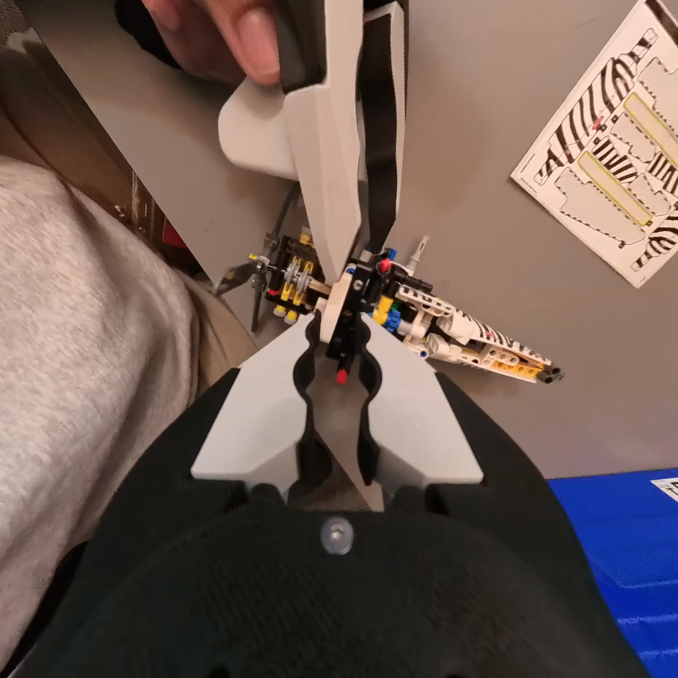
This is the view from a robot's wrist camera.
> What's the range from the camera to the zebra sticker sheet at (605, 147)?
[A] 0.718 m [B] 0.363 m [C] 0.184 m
C
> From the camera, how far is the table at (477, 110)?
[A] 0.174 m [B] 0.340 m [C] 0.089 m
A
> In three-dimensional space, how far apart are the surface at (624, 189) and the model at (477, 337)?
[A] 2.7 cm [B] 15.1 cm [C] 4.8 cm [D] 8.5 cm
B
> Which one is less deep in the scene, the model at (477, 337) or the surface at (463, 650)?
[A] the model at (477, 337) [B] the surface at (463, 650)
B
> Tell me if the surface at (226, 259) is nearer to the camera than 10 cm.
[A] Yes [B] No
B
